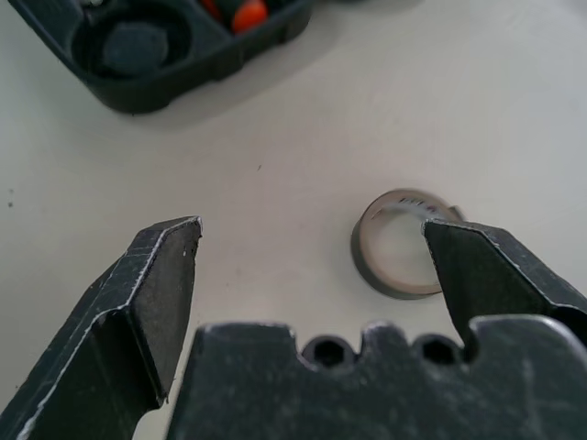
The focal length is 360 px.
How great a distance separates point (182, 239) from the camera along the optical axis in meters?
0.087

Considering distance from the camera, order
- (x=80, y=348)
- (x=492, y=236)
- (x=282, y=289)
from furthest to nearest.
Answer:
(x=282, y=289) → (x=492, y=236) → (x=80, y=348)

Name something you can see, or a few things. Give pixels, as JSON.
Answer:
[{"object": "small dark tape roll", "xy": [401, 254]}]

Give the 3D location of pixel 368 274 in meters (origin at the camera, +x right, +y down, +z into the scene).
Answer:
(0.036, 0.027, 0.171)

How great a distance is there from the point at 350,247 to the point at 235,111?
96 millimetres

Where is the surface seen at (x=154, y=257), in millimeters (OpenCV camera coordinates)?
(-26, 8, 69)

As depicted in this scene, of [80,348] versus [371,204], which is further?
[371,204]

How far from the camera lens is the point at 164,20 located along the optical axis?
197mm

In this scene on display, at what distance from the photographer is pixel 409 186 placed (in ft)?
0.632

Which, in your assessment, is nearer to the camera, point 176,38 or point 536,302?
point 536,302

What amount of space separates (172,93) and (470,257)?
16.5 centimetres

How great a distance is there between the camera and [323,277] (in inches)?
6.80

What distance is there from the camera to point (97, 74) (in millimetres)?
178

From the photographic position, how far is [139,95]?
0.583ft

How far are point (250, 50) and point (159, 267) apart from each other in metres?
0.164

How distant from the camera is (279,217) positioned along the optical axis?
0.181m

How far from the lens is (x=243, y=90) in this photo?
0.205 m
